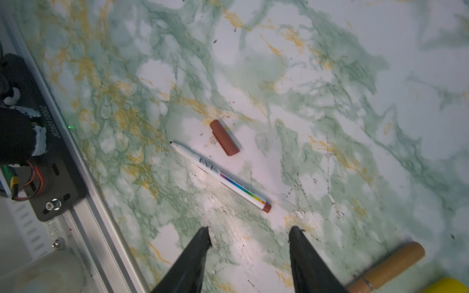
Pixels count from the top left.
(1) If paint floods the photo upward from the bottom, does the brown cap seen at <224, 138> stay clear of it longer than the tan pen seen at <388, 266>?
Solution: yes
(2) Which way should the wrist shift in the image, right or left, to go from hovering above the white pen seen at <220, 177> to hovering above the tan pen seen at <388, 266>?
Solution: right
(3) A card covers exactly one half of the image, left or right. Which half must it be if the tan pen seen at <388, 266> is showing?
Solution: left
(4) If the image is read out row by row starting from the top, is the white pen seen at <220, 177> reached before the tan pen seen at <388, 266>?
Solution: yes
